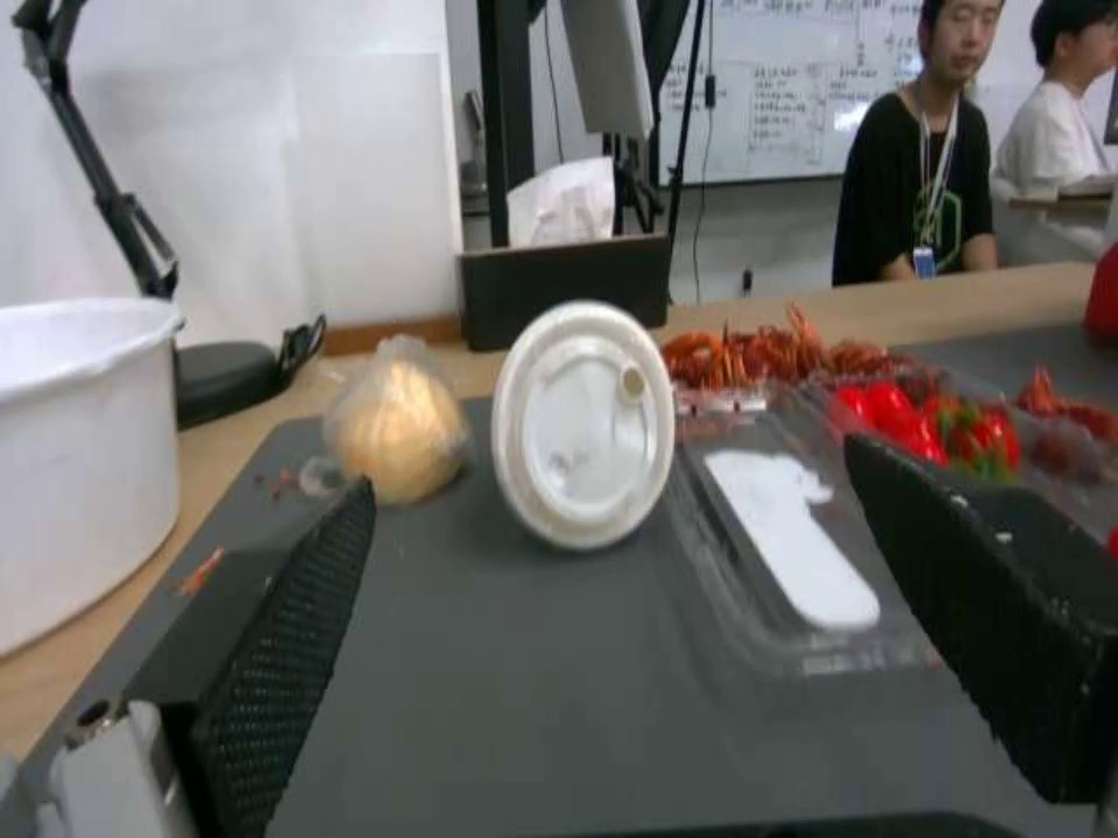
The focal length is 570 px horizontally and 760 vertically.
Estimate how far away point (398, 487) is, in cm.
32.2
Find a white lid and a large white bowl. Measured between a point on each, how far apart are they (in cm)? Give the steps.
White lid: pixel (582, 424), depth ≈ 25.9 cm
Large white bowl: pixel (70, 442), depth ≈ 24.4 cm
Difference in the image plane ≈ 22.4 cm
Depth difference = 25.9 - 24.4 = 1.5 cm
Distance = √(difference in the image plane² + depth difference²) = √(22.4² + 1.5²) = 22.5 cm
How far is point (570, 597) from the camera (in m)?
0.252
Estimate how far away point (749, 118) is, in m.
2.508
